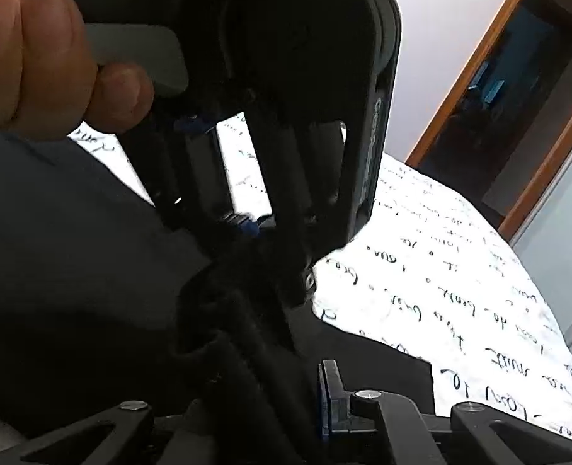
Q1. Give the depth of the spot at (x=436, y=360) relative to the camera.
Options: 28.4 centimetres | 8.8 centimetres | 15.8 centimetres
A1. 28.4 centimetres

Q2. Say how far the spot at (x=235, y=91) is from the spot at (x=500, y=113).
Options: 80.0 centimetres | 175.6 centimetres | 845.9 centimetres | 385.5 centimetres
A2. 385.5 centimetres

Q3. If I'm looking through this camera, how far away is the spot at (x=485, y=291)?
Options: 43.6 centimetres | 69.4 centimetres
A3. 43.6 centimetres

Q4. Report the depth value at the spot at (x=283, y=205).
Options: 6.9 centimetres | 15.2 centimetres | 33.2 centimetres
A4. 15.2 centimetres

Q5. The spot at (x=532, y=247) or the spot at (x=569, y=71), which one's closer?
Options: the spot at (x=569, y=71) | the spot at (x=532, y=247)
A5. the spot at (x=532, y=247)

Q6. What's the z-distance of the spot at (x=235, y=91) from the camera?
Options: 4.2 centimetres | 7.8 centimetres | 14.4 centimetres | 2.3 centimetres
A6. 14.4 centimetres

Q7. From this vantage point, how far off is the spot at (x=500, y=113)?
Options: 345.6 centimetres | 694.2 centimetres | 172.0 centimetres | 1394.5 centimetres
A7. 345.6 centimetres

